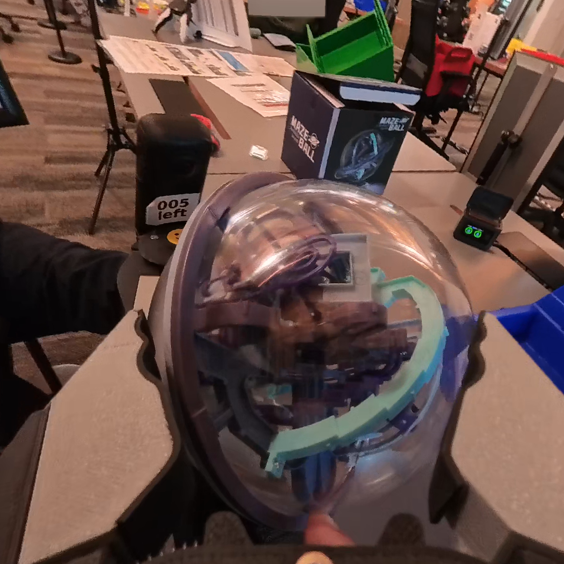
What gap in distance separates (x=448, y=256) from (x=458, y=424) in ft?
0.298

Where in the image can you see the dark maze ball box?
(343, 135)

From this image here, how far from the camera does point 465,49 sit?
2527 mm

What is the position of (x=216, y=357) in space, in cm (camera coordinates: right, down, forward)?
(-2.2, 2.6, 11.7)

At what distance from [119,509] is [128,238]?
185.6 cm

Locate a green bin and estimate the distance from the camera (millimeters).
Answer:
(347,49), 1226 millimeters

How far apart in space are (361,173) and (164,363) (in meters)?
0.669

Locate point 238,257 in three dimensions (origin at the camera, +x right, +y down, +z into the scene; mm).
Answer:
(-15, -8, 130)

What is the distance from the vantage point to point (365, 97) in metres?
0.615

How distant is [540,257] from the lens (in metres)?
0.690

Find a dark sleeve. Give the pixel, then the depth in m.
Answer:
(10, 270), 0.368 m

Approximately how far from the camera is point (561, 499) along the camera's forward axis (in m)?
0.054

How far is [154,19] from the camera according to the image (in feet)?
5.237

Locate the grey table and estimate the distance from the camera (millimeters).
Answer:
(482,274), 609 millimeters

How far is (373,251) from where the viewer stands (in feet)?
0.447

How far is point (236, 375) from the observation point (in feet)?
0.384

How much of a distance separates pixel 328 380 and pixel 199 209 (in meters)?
0.077

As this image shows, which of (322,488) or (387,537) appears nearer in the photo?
(387,537)

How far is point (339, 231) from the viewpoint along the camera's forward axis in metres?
0.139
